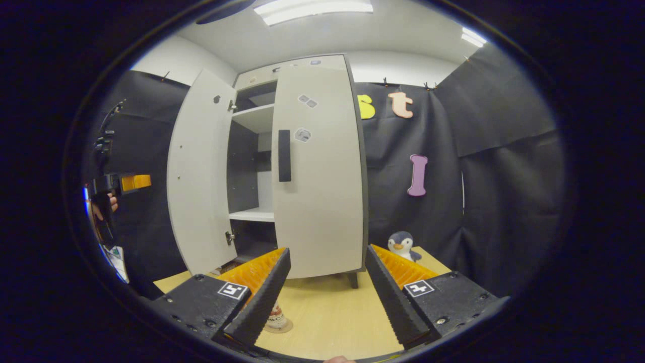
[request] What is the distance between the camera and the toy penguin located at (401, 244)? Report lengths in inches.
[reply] I'd estimate 21.9 in.
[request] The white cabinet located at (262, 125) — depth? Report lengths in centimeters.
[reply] I'd estimate 68.5 cm.
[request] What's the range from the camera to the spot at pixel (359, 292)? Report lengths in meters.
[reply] Estimated at 0.467 m.
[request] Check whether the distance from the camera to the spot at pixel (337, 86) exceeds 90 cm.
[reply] no
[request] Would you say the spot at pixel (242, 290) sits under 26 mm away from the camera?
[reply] no
